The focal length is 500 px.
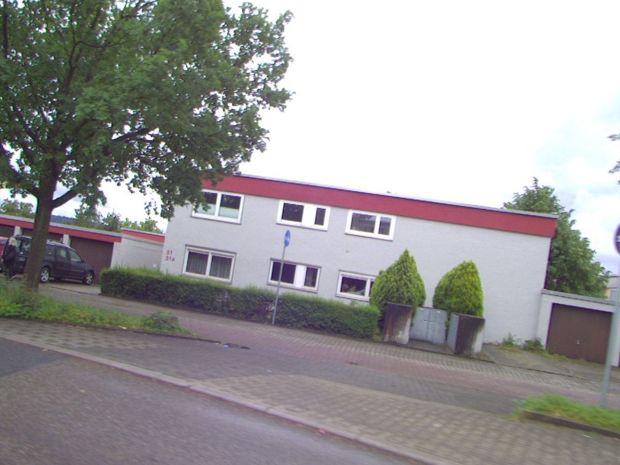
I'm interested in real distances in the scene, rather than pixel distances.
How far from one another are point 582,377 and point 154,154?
14691mm

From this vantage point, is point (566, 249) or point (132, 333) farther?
point (566, 249)

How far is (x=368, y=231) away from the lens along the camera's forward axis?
2502 centimetres

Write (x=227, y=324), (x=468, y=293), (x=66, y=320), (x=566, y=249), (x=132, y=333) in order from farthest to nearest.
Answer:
(x=566, y=249), (x=468, y=293), (x=227, y=324), (x=132, y=333), (x=66, y=320)

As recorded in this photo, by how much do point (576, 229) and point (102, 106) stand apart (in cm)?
2711

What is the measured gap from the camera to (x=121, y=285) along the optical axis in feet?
59.9

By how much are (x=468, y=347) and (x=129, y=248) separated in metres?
16.3

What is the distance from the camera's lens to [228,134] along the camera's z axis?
31.5ft

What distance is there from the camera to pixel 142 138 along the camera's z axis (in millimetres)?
12119

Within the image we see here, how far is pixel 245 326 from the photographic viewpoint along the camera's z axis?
52.8 feet

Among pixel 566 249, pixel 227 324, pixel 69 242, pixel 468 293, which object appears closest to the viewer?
pixel 227 324

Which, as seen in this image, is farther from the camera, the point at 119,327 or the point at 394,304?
the point at 394,304

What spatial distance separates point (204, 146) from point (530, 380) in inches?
427

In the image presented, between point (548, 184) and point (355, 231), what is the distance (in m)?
14.9

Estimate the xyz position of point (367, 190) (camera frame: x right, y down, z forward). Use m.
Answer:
(2.49, -1.77, 21.87)

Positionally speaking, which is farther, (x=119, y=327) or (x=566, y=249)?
(x=566, y=249)

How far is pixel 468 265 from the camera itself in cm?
1898

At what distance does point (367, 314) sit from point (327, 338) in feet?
5.80

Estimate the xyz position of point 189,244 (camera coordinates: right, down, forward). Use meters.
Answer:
(-5.63, 0.51, 23.04)

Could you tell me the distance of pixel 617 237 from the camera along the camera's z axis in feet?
24.8

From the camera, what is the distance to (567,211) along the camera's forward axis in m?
29.9

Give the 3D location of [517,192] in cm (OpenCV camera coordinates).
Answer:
(1297, -237, 3183)

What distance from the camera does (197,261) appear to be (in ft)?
76.9
